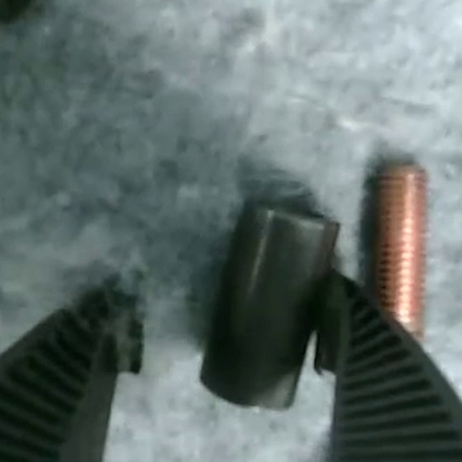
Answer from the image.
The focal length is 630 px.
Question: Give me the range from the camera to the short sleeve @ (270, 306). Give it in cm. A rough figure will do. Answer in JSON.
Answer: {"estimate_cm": 10}

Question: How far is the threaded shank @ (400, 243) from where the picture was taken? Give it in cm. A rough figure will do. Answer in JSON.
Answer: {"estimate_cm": 11}

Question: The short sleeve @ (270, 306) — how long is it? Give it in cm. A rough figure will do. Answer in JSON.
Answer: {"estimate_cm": 3}

